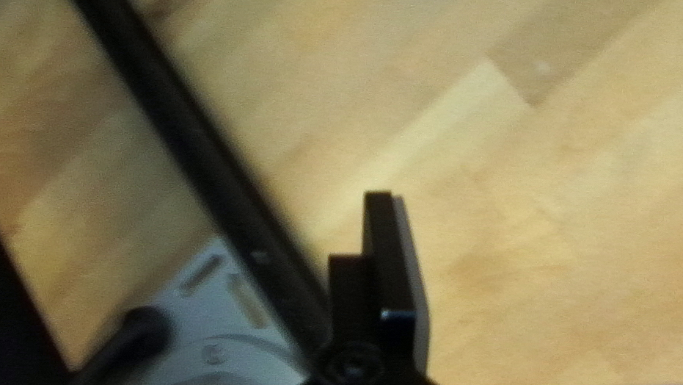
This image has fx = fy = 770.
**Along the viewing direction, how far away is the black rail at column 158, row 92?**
Looks like 361 mm.

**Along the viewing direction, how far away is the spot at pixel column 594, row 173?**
Looks like 296 mm.

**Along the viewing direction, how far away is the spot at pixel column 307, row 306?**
Looks like 331 mm.

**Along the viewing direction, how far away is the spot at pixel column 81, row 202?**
Looks like 410 mm.

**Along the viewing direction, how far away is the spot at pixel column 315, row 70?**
Looks like 347 mm.

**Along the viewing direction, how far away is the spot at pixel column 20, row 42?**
Looks like 428 mm.

